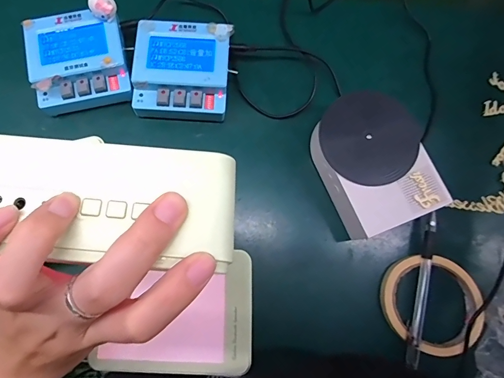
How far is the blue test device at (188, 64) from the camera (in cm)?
39.1
